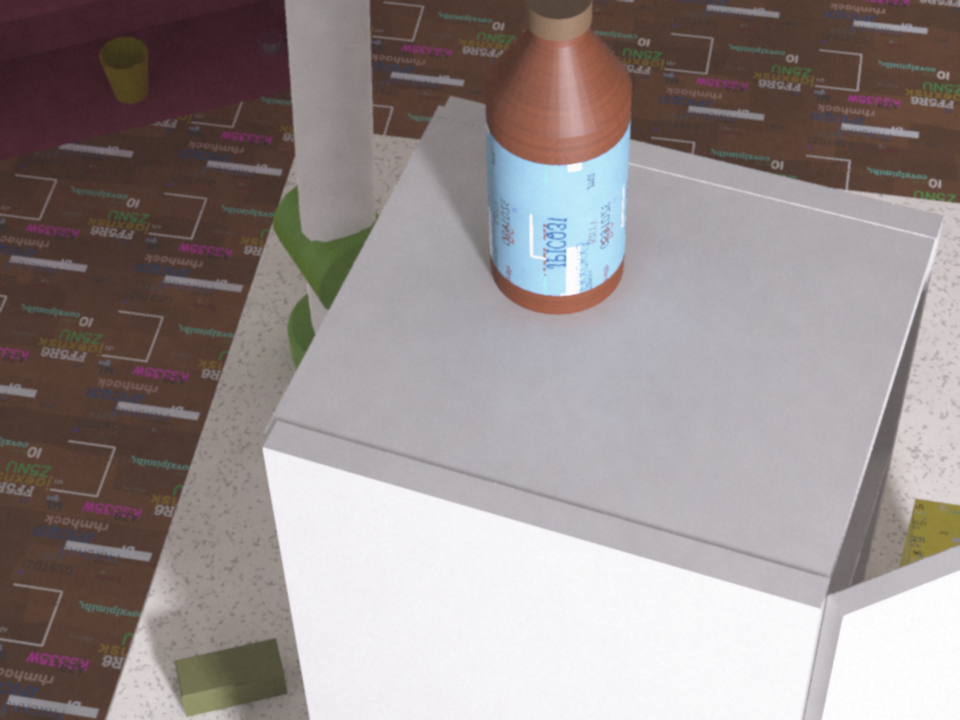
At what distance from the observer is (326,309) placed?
66.98 inches

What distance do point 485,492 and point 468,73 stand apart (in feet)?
7.907

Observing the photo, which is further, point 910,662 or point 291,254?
point 291,254

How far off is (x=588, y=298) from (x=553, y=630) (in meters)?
0.166

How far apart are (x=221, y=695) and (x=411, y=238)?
56.8cm

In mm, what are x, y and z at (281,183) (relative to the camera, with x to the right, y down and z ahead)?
(-301, -267, 3211)

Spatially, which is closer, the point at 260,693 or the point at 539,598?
the point at 539,598

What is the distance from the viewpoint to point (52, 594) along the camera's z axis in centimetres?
275.8

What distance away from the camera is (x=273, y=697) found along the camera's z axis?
157.3cm

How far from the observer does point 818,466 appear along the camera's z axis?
100.3 cm

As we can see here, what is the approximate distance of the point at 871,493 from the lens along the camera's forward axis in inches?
47.76

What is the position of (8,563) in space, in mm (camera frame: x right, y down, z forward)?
(-621, 268, 2790)

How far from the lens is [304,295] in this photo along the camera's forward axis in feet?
5.831

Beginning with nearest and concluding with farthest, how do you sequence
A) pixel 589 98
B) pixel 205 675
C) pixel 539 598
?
pixel 589 98 → pixel 539 598 → pixel 205 675

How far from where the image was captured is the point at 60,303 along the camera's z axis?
10.075 ft

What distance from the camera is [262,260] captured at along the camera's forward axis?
72.66 inches

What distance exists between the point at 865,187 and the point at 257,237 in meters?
0.912
